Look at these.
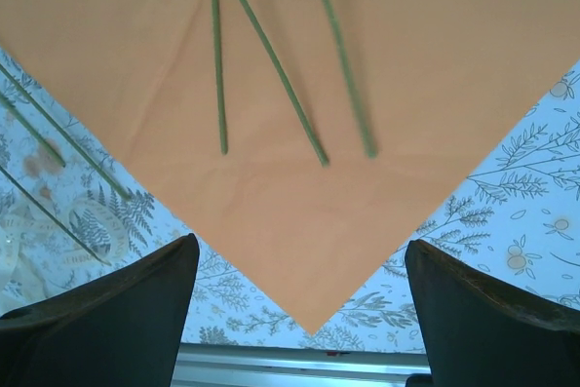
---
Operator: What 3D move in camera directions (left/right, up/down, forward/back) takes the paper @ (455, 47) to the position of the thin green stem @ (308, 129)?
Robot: 10.6 centimeters left, 5.0 centimeters down, 5.8 centimeters forward.
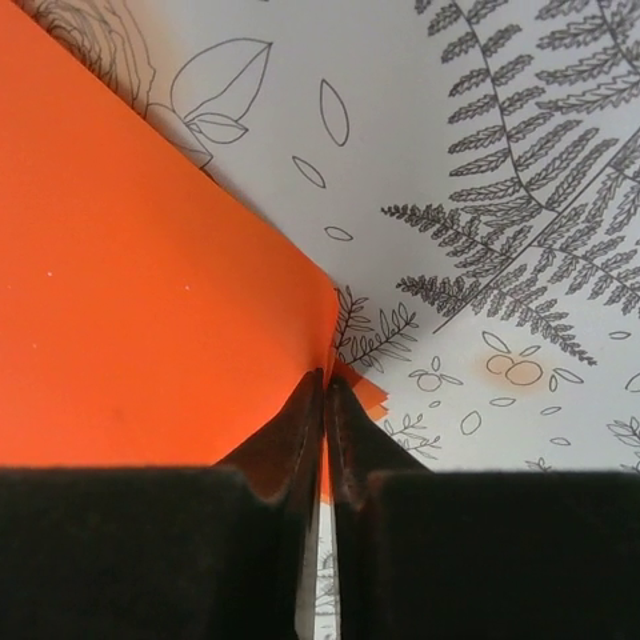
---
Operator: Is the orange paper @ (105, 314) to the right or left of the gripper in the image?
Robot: Left.
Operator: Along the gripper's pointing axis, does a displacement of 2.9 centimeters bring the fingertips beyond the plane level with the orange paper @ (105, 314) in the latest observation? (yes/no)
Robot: Yes.
